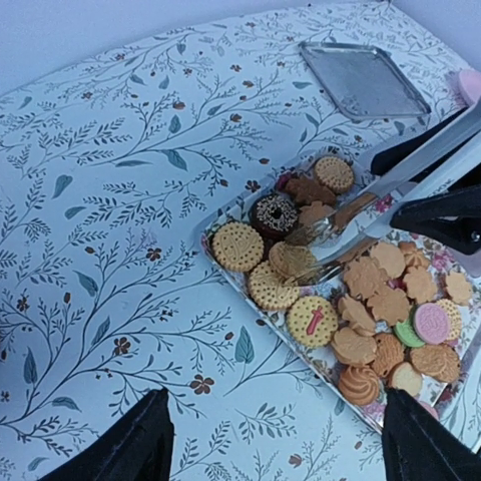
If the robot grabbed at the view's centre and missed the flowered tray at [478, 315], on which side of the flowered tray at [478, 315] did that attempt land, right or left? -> left
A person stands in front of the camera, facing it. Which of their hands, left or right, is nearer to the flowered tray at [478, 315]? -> left
